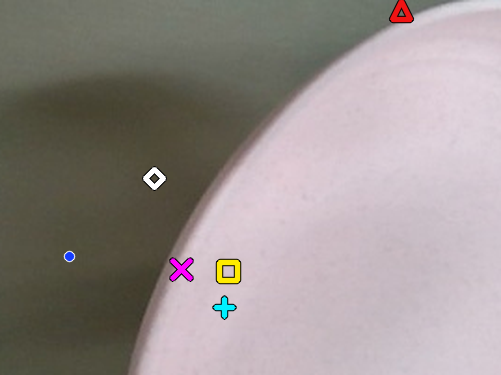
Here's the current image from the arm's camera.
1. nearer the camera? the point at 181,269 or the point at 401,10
It's the point at 181,269.
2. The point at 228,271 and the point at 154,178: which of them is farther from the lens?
The point at 154,178 is more distant.
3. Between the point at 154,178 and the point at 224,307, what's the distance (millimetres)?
Best guess: 103mm.
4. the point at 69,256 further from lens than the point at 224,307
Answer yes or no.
yes
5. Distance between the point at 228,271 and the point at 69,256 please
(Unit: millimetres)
I'd say 106mm.
